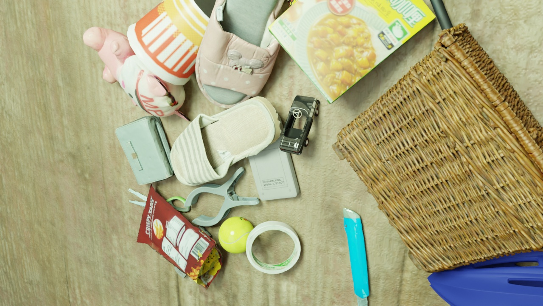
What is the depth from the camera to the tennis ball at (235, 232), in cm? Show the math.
Opposite edges: (235, 216), (235, 253)
True size parallel to the image plane ≈ 6.6 cm
Size in the image = 253 - 216 = 37 px
Focal length ≈ 390 px
Depth = focal length × true size / size in the image = 390 × 6.6 / 37 = 69.6 cm
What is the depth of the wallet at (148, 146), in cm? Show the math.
Opposite edges: (136, 119), (161, 180)
True size parallel to the image plane ≈ 13.1 cm
Size in the image = √((161 - 136)² + (180 - 119)²) = 66 px
Depth = focal length × true size / size in the image = 390 × 13.1 / 66 = 77.4 cm
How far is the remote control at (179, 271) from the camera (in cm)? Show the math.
Opposite edges: (206, 229), (177, 274)
True size parallel to the image plane ≈ 10.9 cm
Size in the image = √((206 - 177)² + (274 - 229)²) = 54 px
Depth = focal length × true size / size in the image = 390 × 10.9 / 54 = 78.7 cm
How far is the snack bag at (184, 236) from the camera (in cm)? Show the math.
Opposite edges: (143, 212), (216, 275)
True size parallel to the image plane ≈ 19.1 cm
Size in the image = √((216 - 143)² + (275 - 212)²) = 96 px
Depth = focal length × true size / size in the image = 390 × 19.1 / 96 = 77.6 cm
